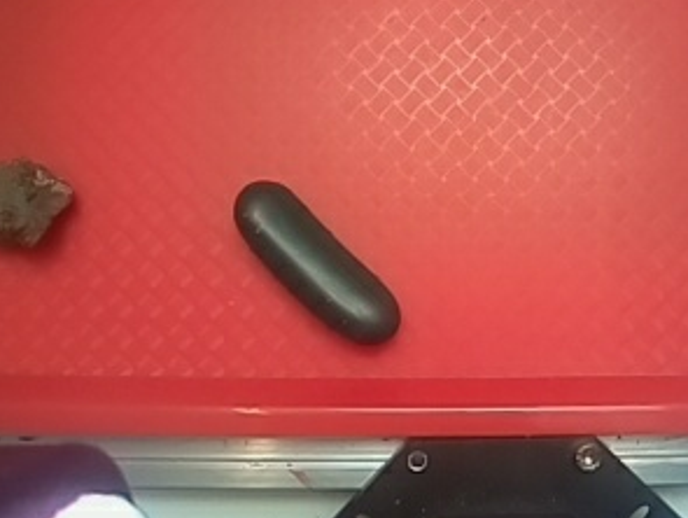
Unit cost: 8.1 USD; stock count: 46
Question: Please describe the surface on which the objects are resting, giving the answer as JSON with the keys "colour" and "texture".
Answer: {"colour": "red", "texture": "embossed woven pattern"}

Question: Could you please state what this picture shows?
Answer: The picture shows a smooth, dark, elongated object and a rough, brownish-grey piece on a red textured surface, with metal and black hardware along the lower edge.

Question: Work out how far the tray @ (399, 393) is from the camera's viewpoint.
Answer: Roughly 284 mm.

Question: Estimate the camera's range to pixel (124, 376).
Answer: Roughly 301 mm.

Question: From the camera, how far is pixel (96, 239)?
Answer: Roughly 305 mm.

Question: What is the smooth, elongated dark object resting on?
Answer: The red textured surface.

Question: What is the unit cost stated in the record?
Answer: The stated unit cost is 8.1 USD.

